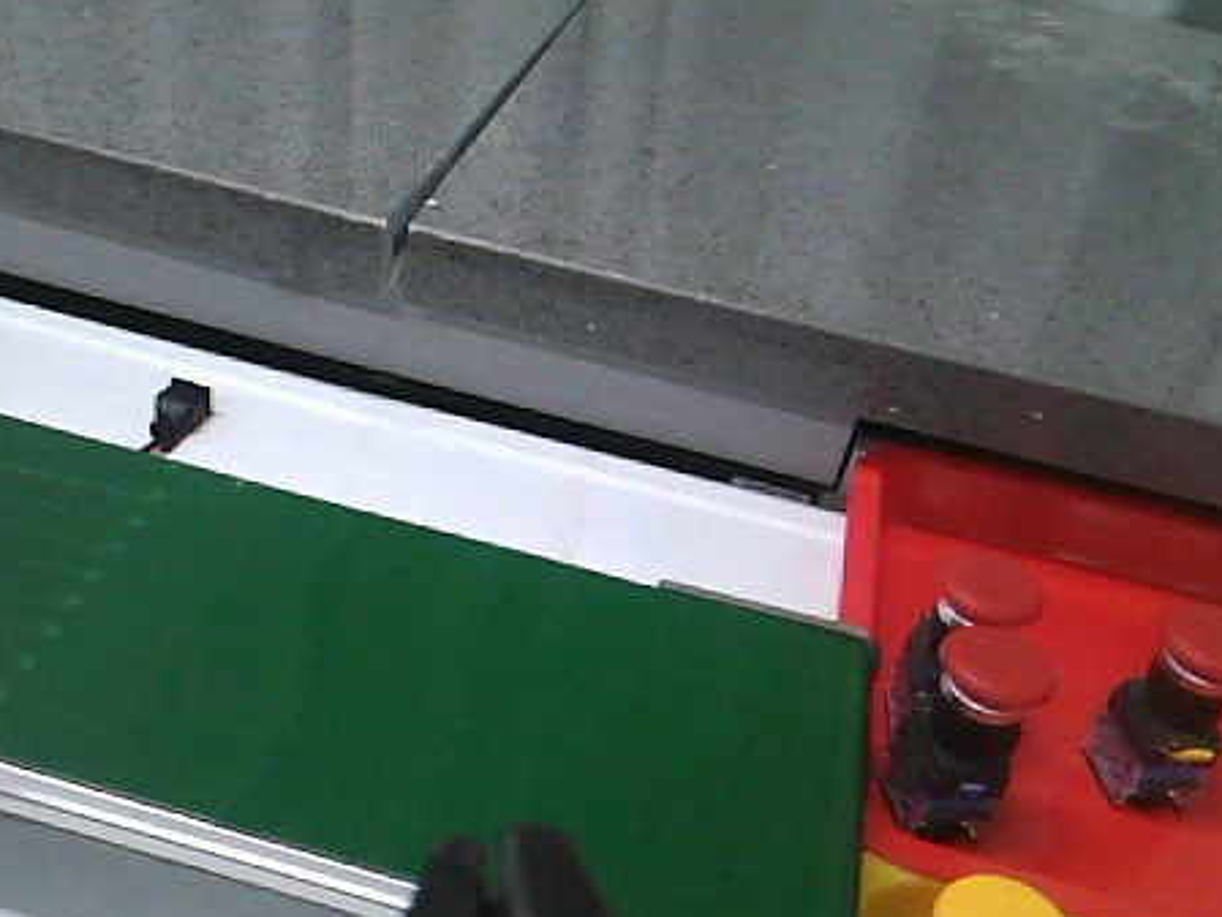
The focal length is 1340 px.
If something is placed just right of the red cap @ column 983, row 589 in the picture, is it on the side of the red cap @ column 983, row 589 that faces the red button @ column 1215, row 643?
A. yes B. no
A. yes
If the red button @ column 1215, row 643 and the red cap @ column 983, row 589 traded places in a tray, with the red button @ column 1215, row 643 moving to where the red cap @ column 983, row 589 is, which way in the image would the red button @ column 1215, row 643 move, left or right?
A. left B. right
A. left
